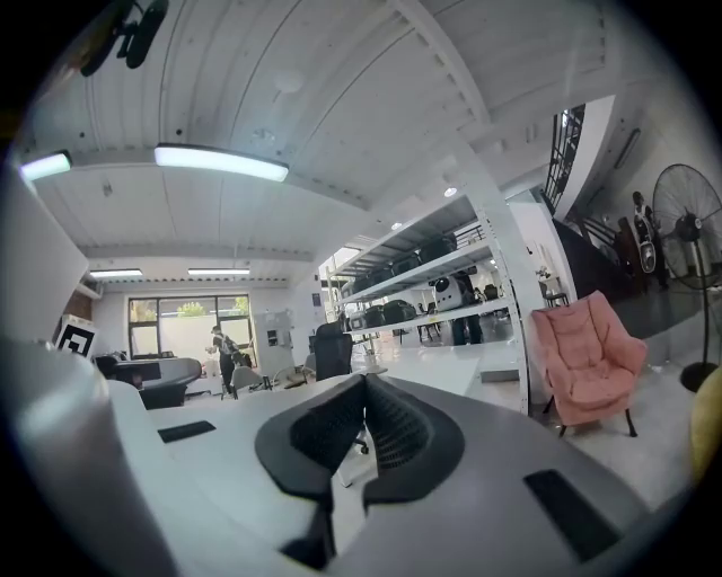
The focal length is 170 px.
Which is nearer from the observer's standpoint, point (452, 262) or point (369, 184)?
point (452, 262)

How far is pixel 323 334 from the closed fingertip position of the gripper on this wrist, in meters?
1.905

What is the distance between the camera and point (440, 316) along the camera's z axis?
1.337m

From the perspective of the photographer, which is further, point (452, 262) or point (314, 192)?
point (314, 192)

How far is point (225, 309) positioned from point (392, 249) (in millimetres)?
5581

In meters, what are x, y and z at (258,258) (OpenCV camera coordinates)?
(-2.353, -0.754, 3.443)

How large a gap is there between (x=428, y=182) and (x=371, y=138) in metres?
0.954

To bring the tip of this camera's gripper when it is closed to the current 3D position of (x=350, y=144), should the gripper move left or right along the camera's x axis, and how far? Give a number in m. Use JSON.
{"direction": "left", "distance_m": 0.161}

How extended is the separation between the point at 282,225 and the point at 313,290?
152.17 inches

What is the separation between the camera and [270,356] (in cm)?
461.2

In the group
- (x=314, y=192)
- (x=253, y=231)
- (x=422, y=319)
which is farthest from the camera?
(x=253, y=231)

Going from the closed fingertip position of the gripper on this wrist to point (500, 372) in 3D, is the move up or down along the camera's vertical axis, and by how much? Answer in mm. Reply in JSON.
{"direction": "down", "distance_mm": 834}

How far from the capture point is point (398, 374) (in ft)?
3.118

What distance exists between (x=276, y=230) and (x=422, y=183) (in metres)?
2.662

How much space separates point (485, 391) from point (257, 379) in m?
3.087

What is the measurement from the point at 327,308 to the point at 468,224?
5.847 meters

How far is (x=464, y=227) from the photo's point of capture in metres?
1.731

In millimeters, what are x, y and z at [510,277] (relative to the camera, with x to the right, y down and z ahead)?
(1353, -136, 1311)

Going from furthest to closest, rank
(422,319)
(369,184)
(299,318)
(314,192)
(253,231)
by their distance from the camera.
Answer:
1. (299,318)
2. (253,231)
3. (369,184)
4. (314,192)
5. (422,319)

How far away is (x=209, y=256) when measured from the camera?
8.951ft

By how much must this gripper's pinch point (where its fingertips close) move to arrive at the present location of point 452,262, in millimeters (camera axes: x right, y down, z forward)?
(828, -336, 1376)

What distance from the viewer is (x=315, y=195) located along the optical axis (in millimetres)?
2114

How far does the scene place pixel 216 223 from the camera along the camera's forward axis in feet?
7.368

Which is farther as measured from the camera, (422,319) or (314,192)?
(314,192)

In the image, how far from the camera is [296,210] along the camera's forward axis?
2.578 m

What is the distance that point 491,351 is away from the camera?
131.7cm

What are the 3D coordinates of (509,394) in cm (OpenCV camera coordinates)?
(135.1, 96.0, 117.3)
